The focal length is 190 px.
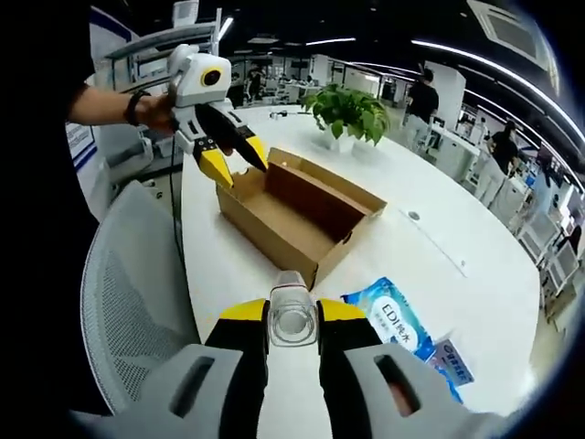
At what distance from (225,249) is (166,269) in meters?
0.129

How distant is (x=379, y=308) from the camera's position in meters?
0.249

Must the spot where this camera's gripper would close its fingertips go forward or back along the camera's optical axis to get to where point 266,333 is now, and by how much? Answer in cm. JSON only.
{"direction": "back", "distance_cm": 4.7}

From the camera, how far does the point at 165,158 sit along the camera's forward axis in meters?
2.074

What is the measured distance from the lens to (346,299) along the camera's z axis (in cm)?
25.4

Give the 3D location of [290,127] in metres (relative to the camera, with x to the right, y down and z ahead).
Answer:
(-0.018, -0.513, 1.034)

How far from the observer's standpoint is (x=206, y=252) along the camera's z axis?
1.176 ft

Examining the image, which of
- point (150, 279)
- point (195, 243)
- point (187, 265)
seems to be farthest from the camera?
point (195, 243)

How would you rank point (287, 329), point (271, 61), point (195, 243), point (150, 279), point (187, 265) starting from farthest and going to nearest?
point (271, 61)
point (195, 243)
point (187, 265)
point (150, 279)
point (287, 329)

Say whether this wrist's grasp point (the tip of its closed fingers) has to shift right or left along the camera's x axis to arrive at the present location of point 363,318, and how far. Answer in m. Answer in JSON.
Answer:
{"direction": "right", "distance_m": 0.023}

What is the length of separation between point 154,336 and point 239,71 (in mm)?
6233

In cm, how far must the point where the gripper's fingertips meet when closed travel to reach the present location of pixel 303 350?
17.9

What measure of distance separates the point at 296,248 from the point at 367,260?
0.604 ft

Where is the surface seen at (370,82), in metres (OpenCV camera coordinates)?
(2.400, -4.149, 4.584)

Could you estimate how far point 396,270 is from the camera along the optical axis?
0.349m

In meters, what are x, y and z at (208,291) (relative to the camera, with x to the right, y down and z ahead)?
(-0.148, 0.131, 0.296)

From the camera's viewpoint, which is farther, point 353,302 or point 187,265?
point 187,265

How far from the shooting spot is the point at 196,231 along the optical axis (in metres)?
0.399

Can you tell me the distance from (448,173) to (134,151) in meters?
4.135

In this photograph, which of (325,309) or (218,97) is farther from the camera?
(218,97)

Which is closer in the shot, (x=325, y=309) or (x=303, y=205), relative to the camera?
(x=325, y=309)

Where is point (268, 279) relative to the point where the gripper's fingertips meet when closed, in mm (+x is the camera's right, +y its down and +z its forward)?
(-56, 56, 199)

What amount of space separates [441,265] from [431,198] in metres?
0.329

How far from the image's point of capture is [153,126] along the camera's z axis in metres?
0.215

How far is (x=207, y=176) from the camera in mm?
194

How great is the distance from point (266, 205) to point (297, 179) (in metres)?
0.104

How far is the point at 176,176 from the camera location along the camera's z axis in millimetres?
2022
